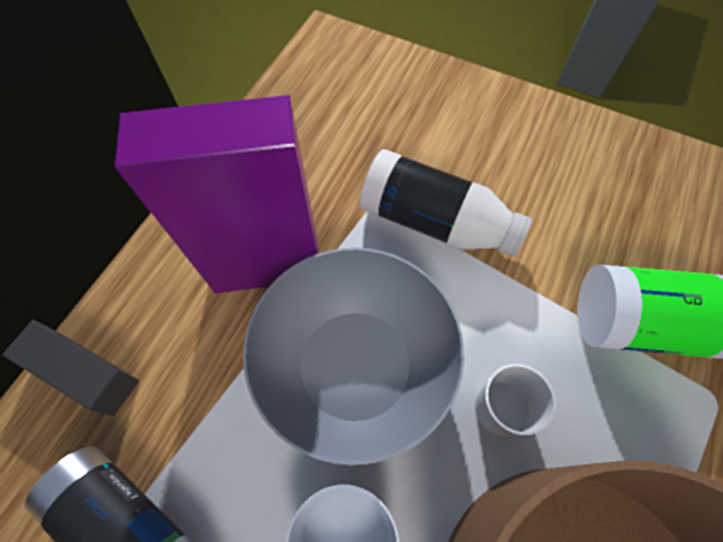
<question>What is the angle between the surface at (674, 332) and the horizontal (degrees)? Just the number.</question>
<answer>49</answer>
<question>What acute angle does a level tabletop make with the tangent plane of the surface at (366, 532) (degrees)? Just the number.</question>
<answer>0</answer>
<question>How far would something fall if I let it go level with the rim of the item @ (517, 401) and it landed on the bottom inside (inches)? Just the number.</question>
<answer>1.4</answer>
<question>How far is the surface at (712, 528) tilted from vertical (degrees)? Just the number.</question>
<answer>1</answer>
